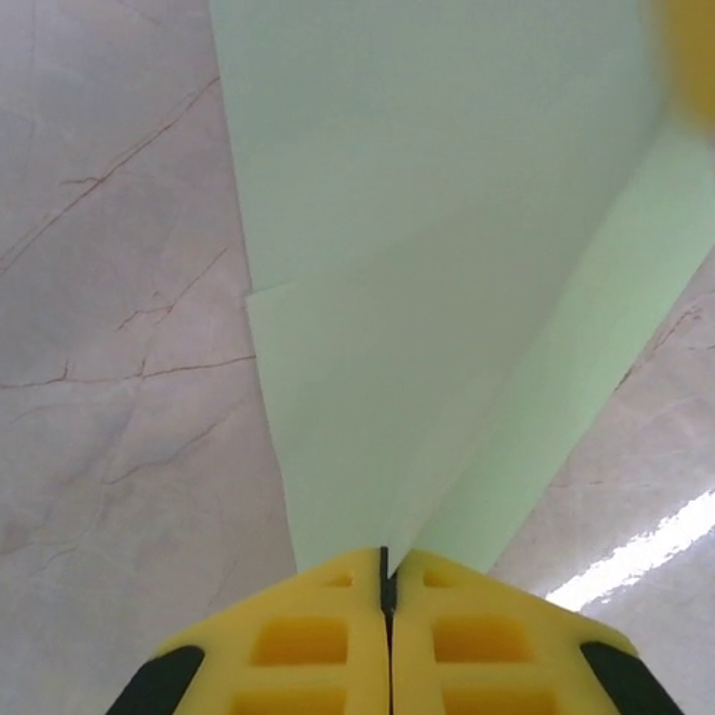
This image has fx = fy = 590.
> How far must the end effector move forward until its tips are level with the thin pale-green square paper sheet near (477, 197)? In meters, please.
~0.056 meters
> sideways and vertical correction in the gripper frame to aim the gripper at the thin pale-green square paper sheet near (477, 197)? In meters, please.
0.019 meters right / 0.049 meters up
